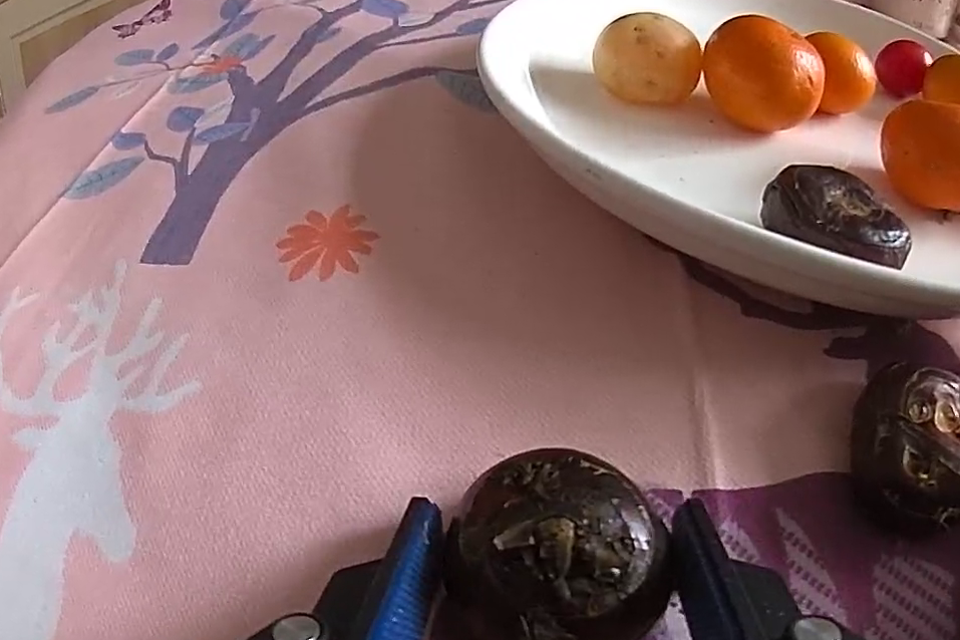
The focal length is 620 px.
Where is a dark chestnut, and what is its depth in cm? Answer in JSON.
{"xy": [561, 575], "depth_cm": 9.6}
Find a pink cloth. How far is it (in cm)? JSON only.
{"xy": [254, 281], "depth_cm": 17.0}
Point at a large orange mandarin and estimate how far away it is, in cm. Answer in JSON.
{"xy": [761, 68], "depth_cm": 18.8}
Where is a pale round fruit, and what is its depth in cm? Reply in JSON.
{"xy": [644, 59], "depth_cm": 20.4}
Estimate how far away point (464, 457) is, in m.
0.136
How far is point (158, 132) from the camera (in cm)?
23.3
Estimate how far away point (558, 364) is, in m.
0.153
